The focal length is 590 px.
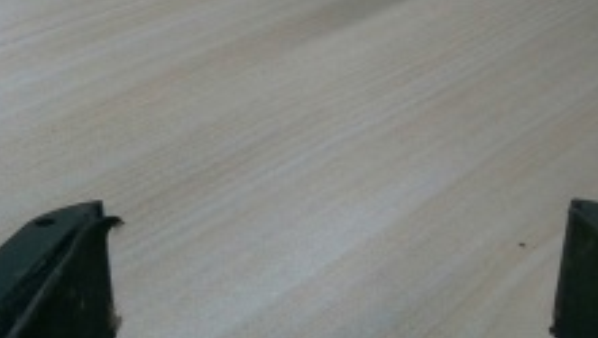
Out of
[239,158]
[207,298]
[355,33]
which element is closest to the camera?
[207,298]

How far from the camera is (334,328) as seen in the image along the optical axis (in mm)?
135

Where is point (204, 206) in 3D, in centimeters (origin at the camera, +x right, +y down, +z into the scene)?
(-2.4, 1.0, 15.1)

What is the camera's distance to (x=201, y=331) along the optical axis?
0.130m

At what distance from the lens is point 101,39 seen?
7.26 inches

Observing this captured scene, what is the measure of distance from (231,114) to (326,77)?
0.035 metres

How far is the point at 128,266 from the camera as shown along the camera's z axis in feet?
0.450

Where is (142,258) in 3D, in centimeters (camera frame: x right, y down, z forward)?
(-3.8, 2.1, 13.9)

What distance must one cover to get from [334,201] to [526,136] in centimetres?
7.0

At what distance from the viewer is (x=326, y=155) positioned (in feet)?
0.550

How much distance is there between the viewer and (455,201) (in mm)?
164

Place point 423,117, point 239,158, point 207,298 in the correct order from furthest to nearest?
point 423,117 → point 239,158 → point 207,298

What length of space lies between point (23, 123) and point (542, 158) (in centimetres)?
15.2

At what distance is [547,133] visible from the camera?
0.613 ft

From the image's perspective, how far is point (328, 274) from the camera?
144 millimetres

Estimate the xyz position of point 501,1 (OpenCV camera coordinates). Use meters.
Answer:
(0.078, -0.065, 0.230)

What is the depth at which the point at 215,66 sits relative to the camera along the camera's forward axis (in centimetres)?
18.4

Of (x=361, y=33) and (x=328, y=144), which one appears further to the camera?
(x=361, y=33)

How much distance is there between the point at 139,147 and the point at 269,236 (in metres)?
0.044

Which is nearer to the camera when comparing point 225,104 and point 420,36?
point 225,104

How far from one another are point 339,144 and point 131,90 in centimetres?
6.3

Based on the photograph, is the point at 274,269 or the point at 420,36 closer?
the point at 274,269

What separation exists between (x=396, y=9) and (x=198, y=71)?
0.080m
